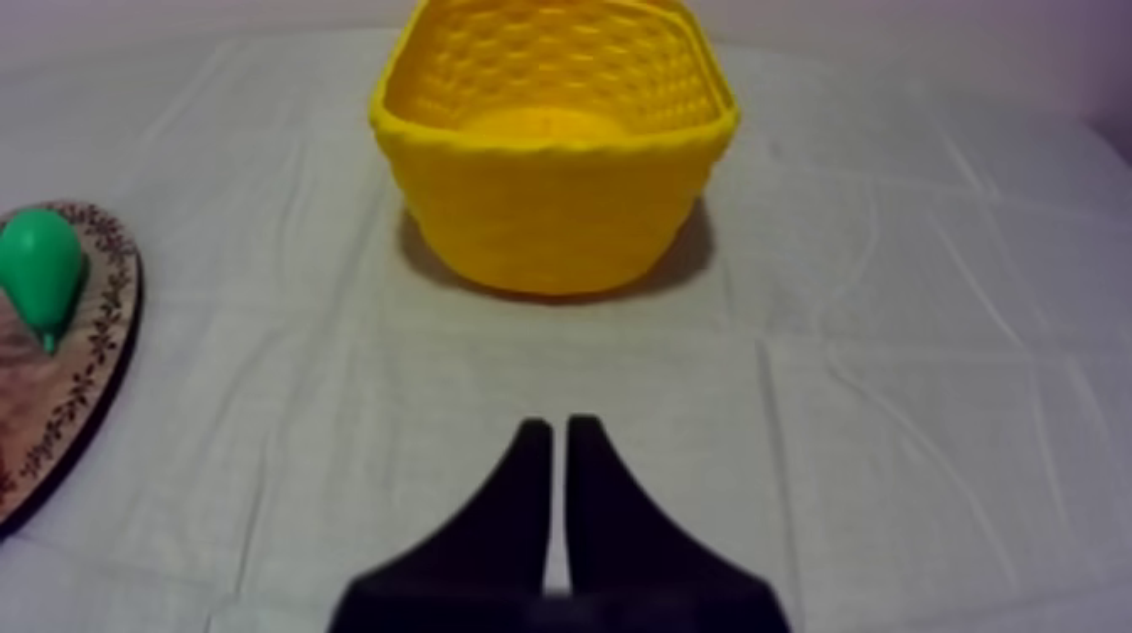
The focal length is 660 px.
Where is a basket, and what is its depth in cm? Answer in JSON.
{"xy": [556, 113], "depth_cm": 44.4}
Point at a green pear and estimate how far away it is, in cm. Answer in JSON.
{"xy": [41, 251], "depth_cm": 27.8}
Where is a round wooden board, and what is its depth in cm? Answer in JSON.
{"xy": [56, 388], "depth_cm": 26.9}
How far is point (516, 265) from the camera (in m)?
0.317
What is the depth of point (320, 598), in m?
0.226
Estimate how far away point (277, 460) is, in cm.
26.4
